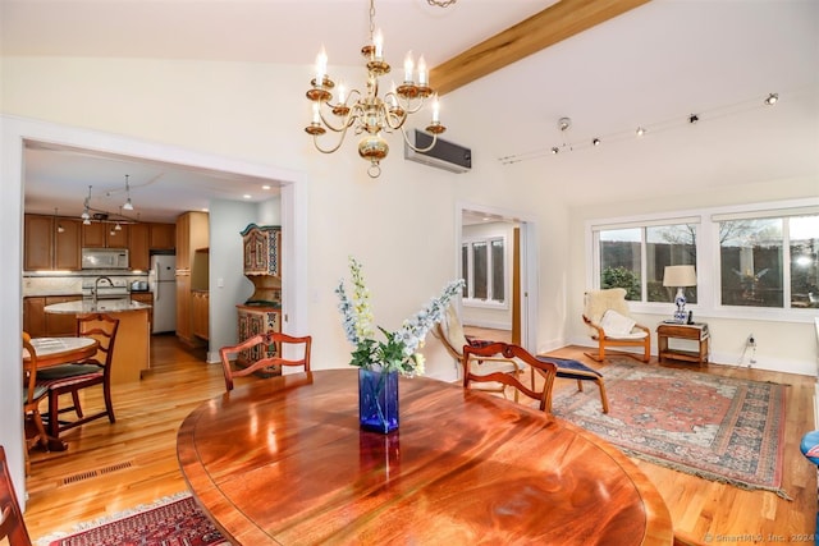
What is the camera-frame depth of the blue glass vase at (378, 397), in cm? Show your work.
Opposite edges: (378, 371), (378, 433)
Actual span across the view ≈ 20.4 cm
Span in pixels = 433 − 371 = 62 px
Focal length ≈ 380 px
Distance = focal length × actual span ÷ span in pixels = 380 × 20.4 ÷ 62 = 125.0 cm
